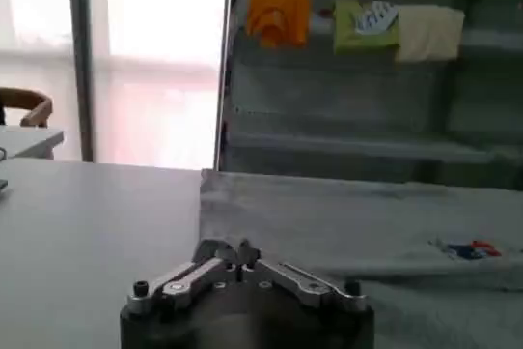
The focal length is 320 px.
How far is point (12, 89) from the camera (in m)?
1.48
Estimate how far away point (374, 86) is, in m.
1.35
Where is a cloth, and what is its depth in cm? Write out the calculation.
Position in the image: (429, 23)
Endpoints: (399, 33), (461, 33)
Apparent size = 461 − 399 = 62 px
Real size ≈ 18.9 cm
Distance = focal length × real size ÷ apparent size = 320 × 18.9 ÷ 62 = 97.5 cm
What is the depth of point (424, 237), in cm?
35.8
